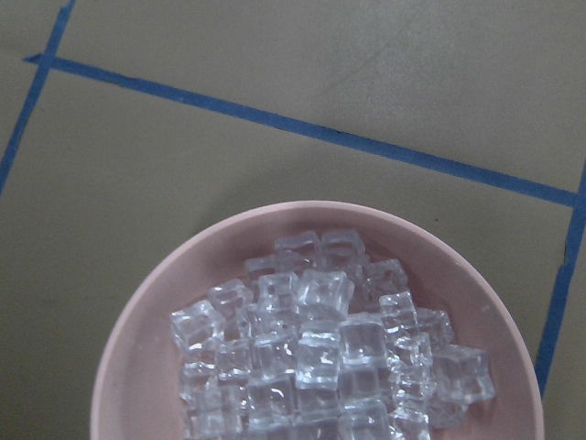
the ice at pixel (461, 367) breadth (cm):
3
